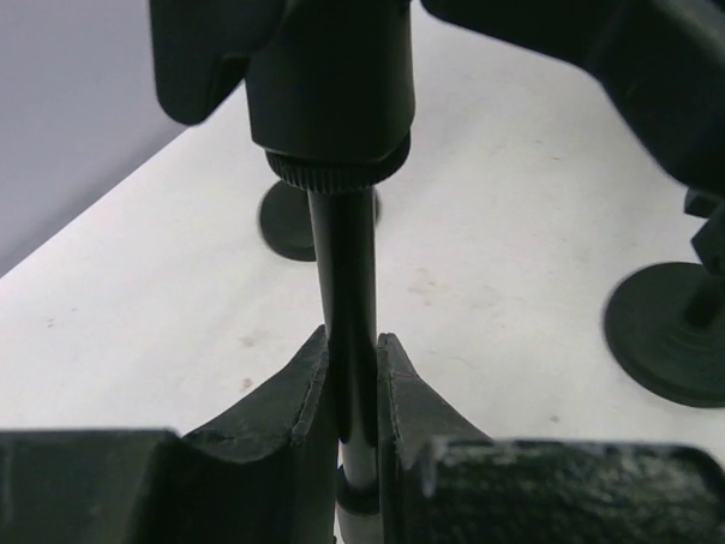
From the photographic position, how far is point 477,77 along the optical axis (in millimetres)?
581

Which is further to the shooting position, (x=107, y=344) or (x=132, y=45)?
(x=132, y=45)

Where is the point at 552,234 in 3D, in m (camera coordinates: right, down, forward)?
(0.156, -0.030, 0.420)

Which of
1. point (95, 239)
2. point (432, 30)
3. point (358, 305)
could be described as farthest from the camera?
point (432, 30)

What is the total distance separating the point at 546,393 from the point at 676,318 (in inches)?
4.02

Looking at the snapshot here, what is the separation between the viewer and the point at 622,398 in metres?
0.326

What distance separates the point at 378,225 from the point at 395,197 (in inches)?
1.41

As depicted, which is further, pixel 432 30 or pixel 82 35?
pixel 432 30

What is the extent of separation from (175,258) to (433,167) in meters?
0.251

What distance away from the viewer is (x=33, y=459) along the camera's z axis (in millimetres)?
33

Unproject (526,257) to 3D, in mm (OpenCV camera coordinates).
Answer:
(131, -11, 410)

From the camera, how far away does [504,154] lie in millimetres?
492

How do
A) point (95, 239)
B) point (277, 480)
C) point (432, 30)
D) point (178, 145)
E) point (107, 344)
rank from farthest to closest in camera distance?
point (432, 30), point (178, 145), point (95, 239), point (107, 344), point (277, 480)

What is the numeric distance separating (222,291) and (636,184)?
0.366 m

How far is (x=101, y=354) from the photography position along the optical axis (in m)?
0.411

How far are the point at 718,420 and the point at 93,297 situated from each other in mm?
478

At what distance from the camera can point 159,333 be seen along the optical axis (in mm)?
416

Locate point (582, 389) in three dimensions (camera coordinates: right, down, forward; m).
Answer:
(0.145, 0.077, 0.333)

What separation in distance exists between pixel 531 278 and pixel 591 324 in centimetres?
5.7

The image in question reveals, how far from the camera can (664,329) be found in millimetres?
338

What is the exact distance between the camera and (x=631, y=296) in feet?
1.183

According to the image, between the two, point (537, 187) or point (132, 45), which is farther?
point (132, 45)

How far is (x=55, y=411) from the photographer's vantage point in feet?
1.258
